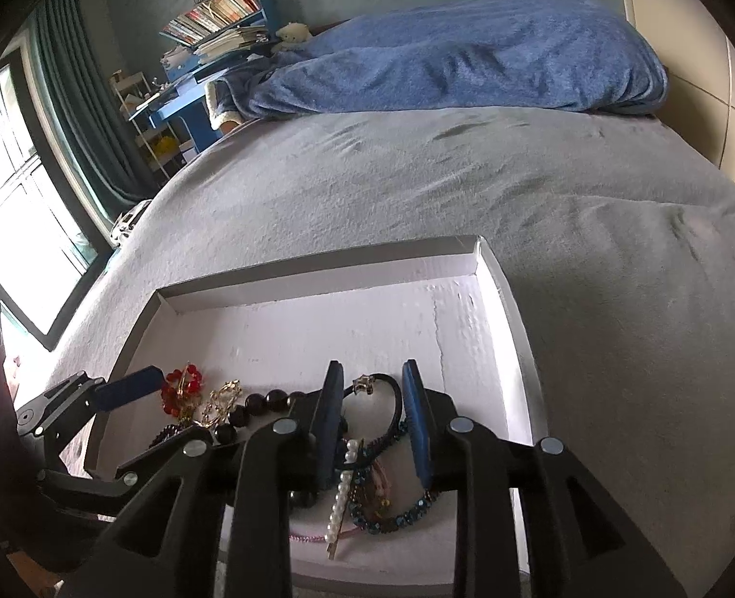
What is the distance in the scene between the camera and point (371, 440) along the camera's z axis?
0.477ft

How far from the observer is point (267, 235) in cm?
31.8

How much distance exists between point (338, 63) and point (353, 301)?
2.684 ft

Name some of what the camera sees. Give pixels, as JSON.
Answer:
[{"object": "black cord bracelet", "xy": [395, 392]}]

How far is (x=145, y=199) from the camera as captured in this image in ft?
4.744

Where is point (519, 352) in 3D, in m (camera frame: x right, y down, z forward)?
(0.073, 0.025, 0.127)

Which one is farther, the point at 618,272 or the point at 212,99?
the point at 212,99

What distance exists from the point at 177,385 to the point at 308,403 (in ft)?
0.557

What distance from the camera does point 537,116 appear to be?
44.4 cm

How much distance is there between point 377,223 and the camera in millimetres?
283

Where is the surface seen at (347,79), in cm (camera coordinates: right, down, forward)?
(-5.6, -61.0, 66.1)

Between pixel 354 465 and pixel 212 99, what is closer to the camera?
pixel 354 465

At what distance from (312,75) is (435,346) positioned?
86.8 centimetres

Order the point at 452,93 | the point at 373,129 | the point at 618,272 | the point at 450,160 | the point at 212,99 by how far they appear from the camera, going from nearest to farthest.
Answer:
1. the point at 618,272
2. the point at 450,160
3. the point at 373,129
4. the point at 452,93
5. the point at 212,99

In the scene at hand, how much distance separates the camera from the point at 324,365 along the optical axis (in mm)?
184

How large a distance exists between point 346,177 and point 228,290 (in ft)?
0.742

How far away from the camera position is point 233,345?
215mm

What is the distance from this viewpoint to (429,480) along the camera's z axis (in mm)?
64
